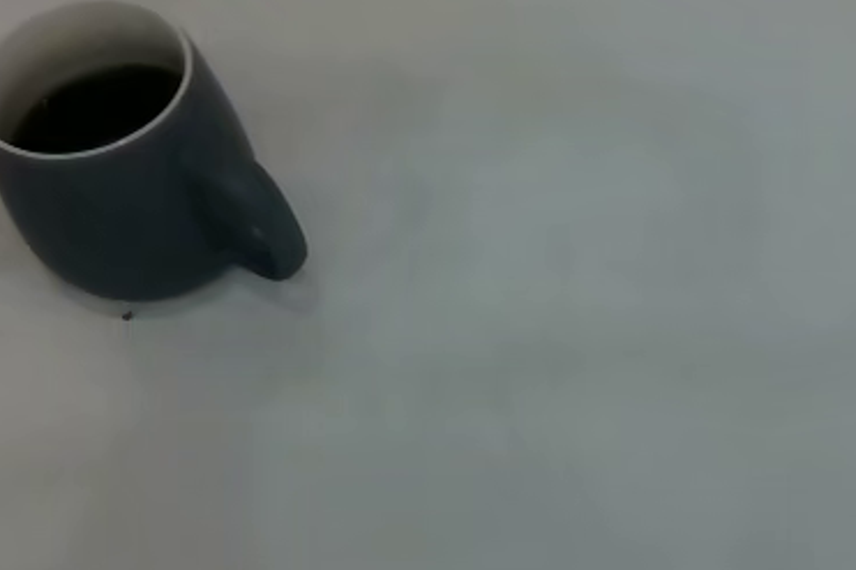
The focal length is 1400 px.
Input: distance from camera to the cup? (Unit: cm)
Output: 50.7
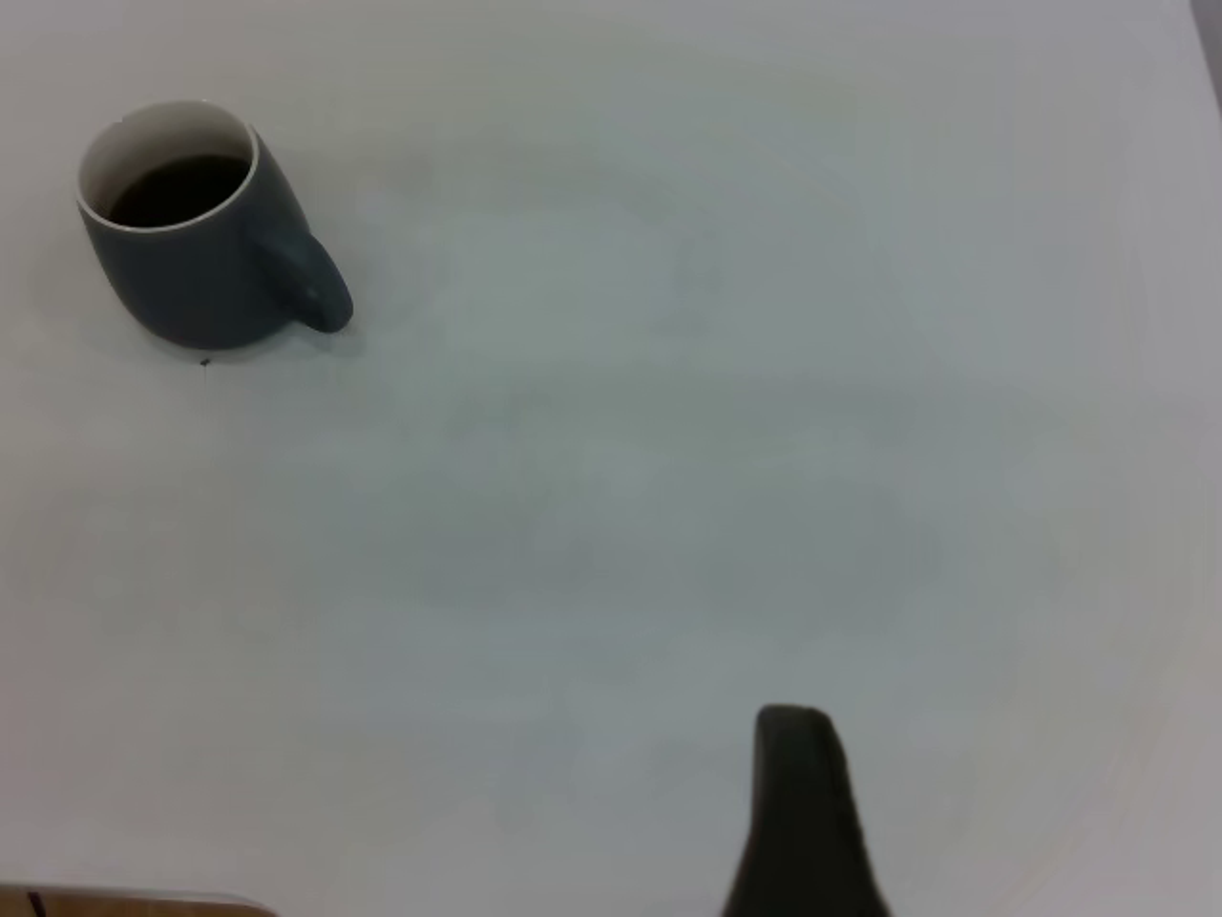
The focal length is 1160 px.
Input: distance from camera to the cup? (Unit: cm)
Output: 49.9
